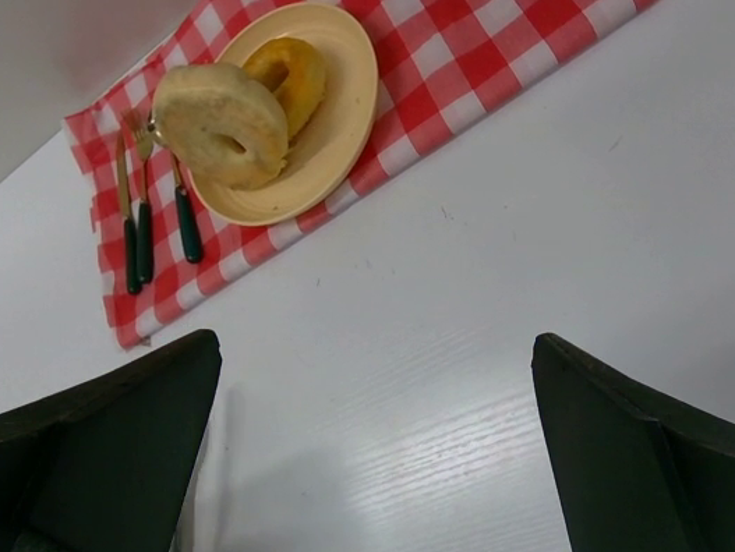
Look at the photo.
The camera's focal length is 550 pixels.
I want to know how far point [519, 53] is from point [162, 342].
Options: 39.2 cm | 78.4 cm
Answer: 39.2 cm
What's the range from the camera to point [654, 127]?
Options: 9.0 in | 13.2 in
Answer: 13.2 in
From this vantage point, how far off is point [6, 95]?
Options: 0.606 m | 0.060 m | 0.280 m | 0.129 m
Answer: 0.606 m
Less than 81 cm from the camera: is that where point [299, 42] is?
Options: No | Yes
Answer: Yes
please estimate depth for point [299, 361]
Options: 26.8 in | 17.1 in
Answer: 17.1 in
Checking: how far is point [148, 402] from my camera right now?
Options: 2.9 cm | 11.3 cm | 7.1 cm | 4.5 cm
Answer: 11.3 cm
